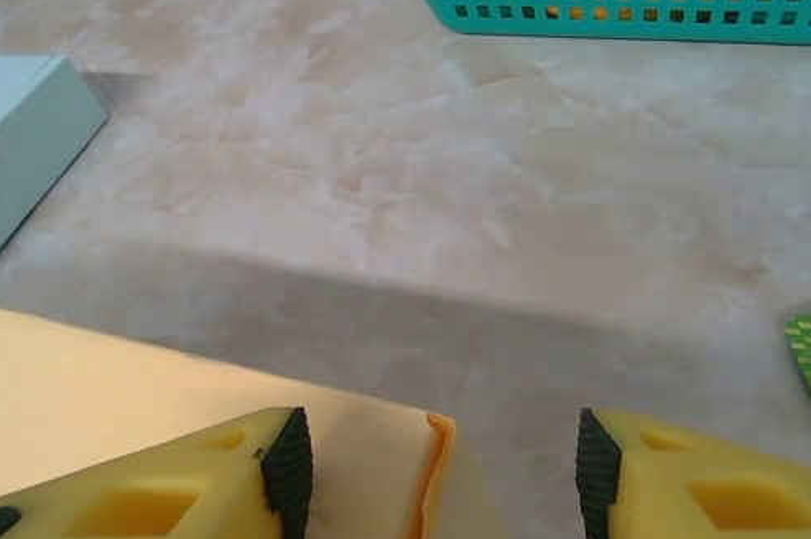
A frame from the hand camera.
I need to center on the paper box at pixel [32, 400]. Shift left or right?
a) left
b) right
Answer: a
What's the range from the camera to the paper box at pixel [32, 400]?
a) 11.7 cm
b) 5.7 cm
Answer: a
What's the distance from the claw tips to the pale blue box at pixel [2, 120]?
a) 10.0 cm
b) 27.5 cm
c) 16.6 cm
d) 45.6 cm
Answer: b
